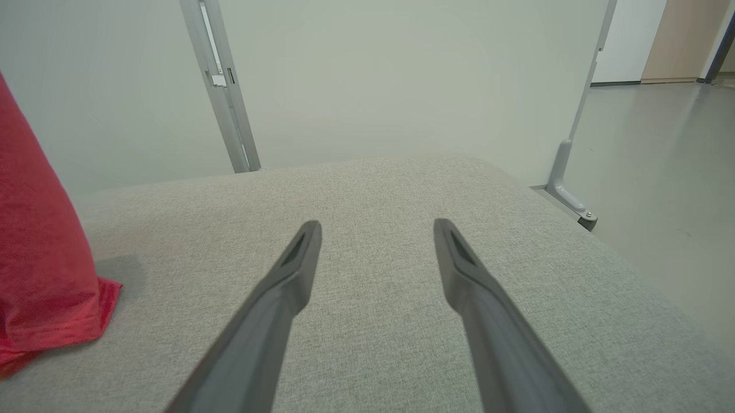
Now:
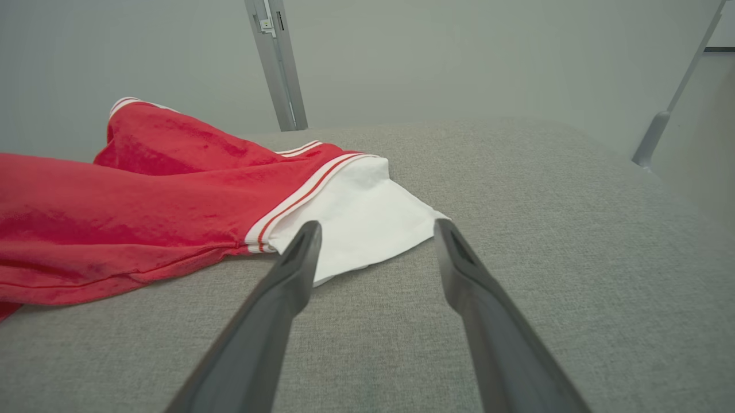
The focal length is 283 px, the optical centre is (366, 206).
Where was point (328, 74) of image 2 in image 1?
[277, 119]
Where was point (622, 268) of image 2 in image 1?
[492, 262]
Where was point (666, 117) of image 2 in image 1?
[569, 144]
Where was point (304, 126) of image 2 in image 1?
[257, 167]
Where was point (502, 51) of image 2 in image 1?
[427, 97]
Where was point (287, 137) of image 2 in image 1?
[240, 177]
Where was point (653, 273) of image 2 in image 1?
[515, 264]
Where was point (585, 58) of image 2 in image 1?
[495, 101]
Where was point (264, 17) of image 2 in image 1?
[216, 72]
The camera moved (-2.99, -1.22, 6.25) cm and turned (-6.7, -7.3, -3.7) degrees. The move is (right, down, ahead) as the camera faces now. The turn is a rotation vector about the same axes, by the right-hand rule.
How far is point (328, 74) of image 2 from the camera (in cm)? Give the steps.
Same point in image 1: (277, 119)
Lens distortion: small
Corrected for the turn = (277, 119) rotated by (6.7, 7.3, 3.7) degrees = (319, 80)
Parallax in x = 319 - 328 = -9 px, too small to triangulate
Depth ≈ 66.8 cm
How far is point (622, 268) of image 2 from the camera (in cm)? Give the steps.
Same point in image 1: (492, 262)
Lens distortion: too large to triangulate
Depth ≈ 19.4 cm
